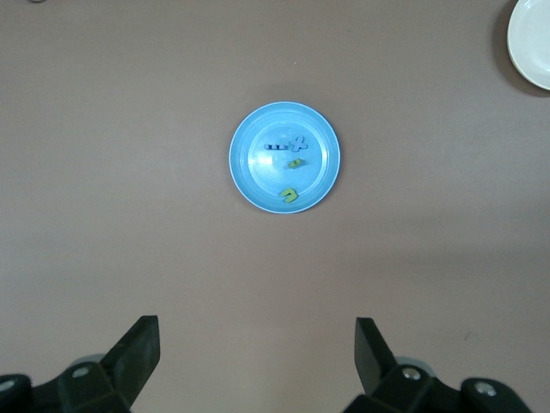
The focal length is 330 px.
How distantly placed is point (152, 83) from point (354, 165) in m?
0.413

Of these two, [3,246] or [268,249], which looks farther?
[3,246]

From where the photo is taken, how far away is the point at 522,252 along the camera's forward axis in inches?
23.80

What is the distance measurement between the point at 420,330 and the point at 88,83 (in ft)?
2.618

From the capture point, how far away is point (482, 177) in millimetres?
599

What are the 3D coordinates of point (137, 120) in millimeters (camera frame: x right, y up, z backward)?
(-270, 174, -640)

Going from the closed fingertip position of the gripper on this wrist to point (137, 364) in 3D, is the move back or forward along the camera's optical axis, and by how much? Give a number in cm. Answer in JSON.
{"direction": "back", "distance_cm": 3.7}

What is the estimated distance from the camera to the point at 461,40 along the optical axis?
0.583 m

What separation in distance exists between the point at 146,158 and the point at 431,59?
1.832 ft

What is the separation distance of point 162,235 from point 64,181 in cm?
22.9

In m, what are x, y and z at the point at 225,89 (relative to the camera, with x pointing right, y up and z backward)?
(-0.098, 0.225, -0.622)

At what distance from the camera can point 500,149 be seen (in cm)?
59.3

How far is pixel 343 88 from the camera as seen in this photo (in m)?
0.605

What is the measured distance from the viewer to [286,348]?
656mm

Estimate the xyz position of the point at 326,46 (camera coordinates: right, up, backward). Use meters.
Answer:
(0.089, 0.296, -0.601)

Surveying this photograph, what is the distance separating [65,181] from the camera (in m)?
0.661

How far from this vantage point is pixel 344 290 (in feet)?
2.087

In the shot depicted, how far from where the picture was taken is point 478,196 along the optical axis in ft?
1.977

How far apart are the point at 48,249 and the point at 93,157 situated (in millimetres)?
214

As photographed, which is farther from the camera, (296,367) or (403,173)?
(296,367)

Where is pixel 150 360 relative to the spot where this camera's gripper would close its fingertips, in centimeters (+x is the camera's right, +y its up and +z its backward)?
(-4.4, -0.3, 2.2)

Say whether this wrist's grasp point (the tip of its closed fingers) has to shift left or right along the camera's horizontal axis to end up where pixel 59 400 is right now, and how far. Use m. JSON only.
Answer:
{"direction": "left", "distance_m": 0.053}

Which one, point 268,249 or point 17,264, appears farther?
point 17,264

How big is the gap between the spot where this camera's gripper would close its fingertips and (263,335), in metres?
0.526

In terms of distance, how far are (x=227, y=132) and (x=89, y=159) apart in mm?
282
